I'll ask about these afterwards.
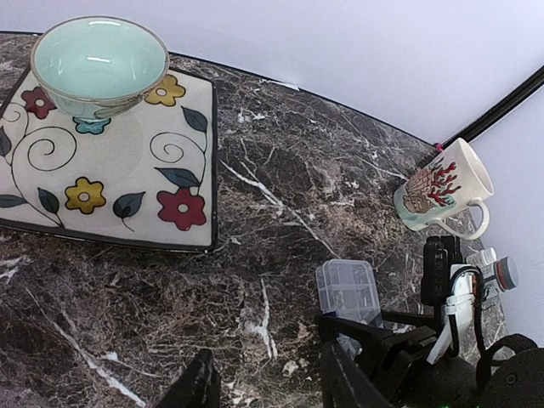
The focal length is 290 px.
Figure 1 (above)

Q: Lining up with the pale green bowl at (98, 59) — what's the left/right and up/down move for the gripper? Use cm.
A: Left 15.8 centimeters, then up 12.2 centimeters.
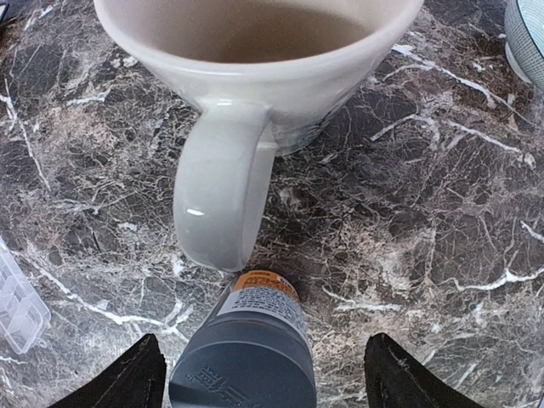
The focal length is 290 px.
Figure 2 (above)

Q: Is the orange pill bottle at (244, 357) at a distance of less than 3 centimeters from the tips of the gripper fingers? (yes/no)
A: Yes.
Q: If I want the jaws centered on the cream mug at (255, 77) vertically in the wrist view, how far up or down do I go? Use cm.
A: Up 8.7 centimeters.
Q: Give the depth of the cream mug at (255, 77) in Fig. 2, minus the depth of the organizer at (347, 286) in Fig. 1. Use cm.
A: -23.4 centimeters.
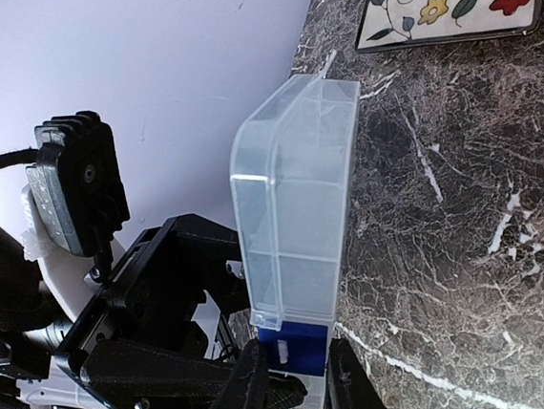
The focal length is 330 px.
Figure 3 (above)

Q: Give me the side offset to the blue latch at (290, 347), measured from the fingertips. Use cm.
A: Left 0.2 centimeters.
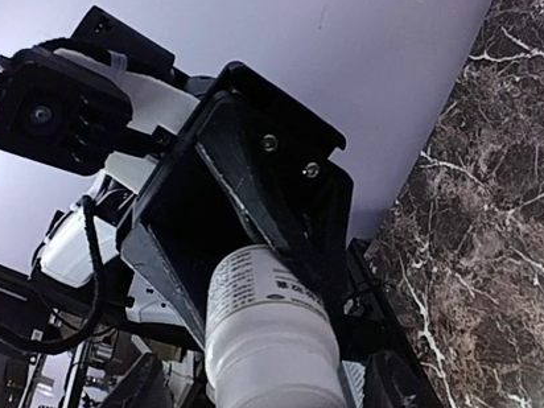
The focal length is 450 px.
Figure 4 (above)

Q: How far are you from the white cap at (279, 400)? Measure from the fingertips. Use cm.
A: 1.4 centimeters.
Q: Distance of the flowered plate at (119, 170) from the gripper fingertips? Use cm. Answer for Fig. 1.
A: 19.6 centimeters.
